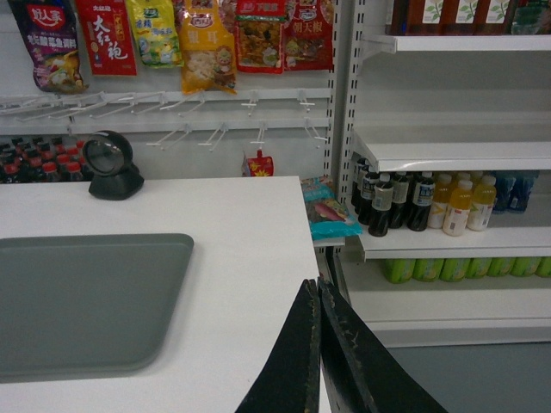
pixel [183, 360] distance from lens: 37.2 centimeters.
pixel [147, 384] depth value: 34.9 centimeters.
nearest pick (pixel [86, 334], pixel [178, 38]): Pixel [86, 334].
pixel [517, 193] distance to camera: 118.8 centimeters.
